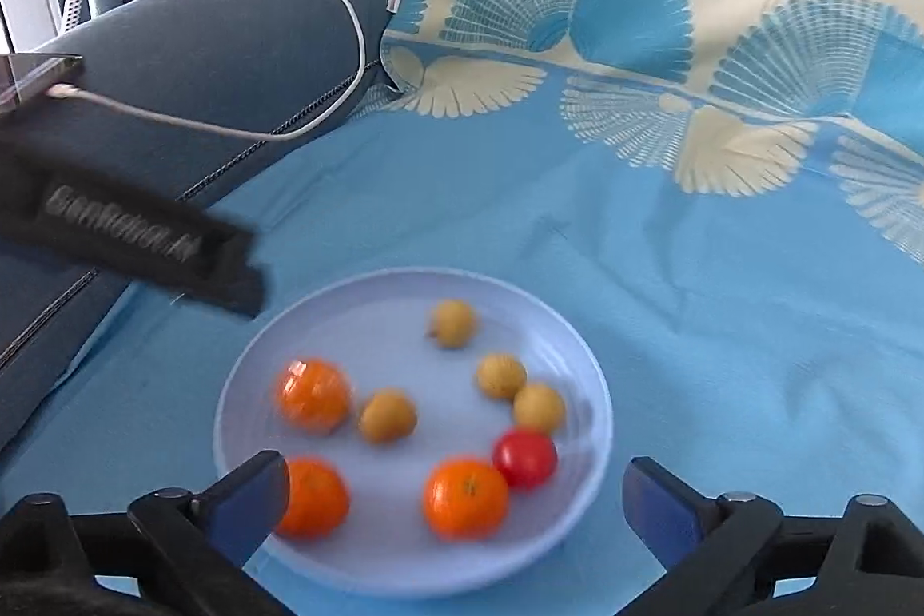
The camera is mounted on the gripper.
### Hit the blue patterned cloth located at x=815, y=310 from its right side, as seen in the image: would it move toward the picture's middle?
yes

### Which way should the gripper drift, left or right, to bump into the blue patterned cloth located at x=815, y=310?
right

